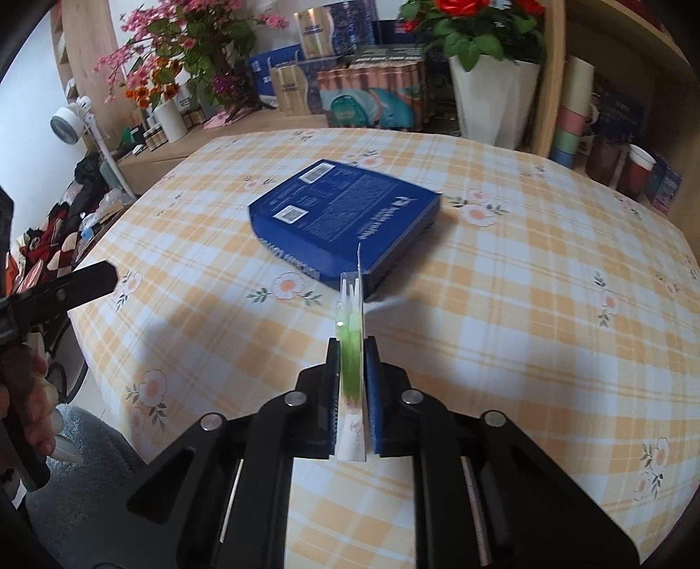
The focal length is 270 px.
How far does the camera sit from point (222,244)?
Answer:
28.8 cm
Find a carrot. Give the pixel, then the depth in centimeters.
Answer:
This image doesn't seem to have a carrot in it.
I need the depth offset of point (497,158) relative to the flat white packet near (350,307), please.
Answer:
21.5 cm
Camera distance of the checked tablecloth near (525,307)?
Answer:
19.0 cm
Is point (217,367) less than 14 cm from the camera?
Answer:
no
